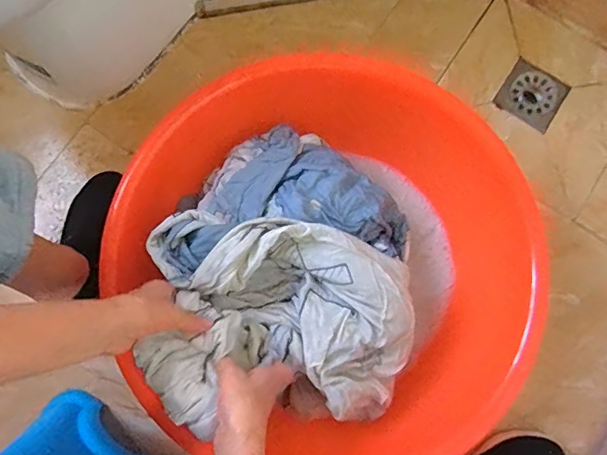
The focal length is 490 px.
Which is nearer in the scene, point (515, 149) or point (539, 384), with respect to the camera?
point (539, 384)

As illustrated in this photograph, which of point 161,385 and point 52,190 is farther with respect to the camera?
point 52,190

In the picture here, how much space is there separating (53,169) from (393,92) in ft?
1.780

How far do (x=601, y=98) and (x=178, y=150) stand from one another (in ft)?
2.294

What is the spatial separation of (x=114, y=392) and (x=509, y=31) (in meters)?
0.865

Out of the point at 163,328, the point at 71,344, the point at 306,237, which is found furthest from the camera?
the point at 306,237

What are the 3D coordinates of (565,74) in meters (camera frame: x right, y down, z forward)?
(0.445, -0.260, 0.827)

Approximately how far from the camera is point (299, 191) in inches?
23.84

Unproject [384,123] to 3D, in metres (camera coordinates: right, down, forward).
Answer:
(0.118, -0.151, 0.705)

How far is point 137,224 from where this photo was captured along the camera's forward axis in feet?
2.063

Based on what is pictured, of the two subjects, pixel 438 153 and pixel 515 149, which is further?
pixel 515 149

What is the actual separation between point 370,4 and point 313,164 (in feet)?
1.218

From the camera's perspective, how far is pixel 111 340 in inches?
16.90

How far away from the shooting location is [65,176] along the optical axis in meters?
0.772

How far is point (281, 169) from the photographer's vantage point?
0.635m

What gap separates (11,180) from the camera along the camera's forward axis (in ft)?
1.669

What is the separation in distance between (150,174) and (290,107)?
8.42 inches

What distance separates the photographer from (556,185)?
0.782m

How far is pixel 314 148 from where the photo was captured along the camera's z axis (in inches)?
26.72

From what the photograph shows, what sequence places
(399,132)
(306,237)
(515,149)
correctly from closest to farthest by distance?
1. (306,237)
2. (399,132)
3. (515,149)

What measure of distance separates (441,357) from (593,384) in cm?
24.7

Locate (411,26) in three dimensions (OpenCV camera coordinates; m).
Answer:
(0.186, -0.344, 0.833)

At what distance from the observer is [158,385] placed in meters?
0.481
